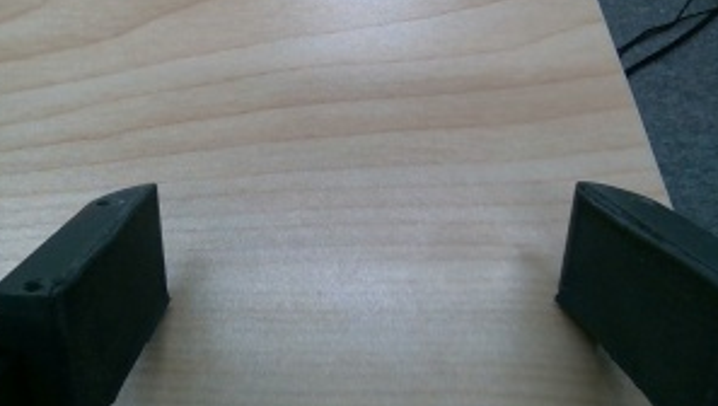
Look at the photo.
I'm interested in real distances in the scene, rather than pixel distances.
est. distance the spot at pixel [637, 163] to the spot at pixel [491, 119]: 3.3 cm
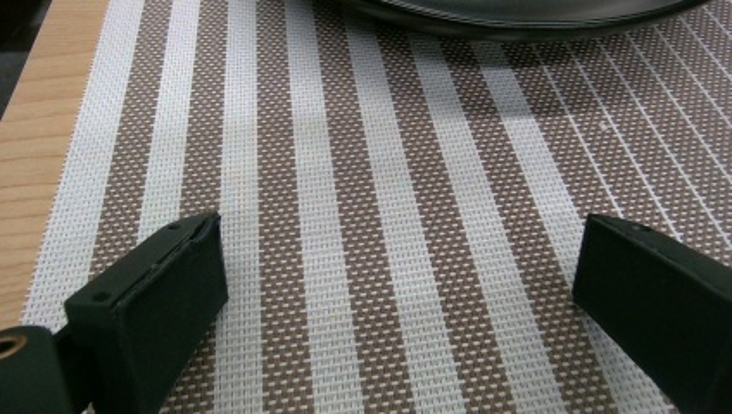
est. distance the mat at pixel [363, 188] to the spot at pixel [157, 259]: 6.0 cm
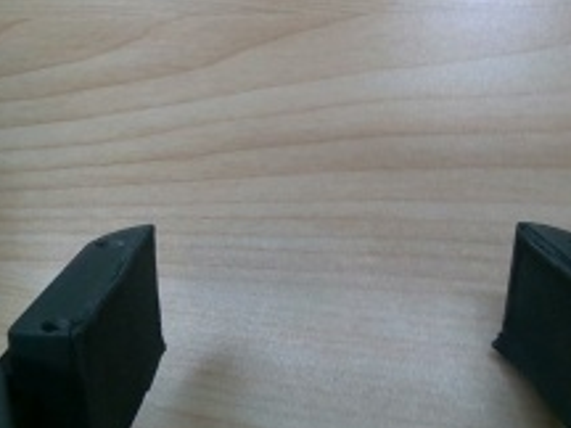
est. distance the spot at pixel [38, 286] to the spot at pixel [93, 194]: 2.6 cm
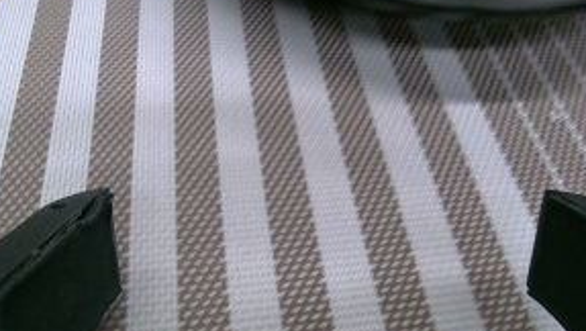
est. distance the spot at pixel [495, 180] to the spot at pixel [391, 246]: 3.6 cm
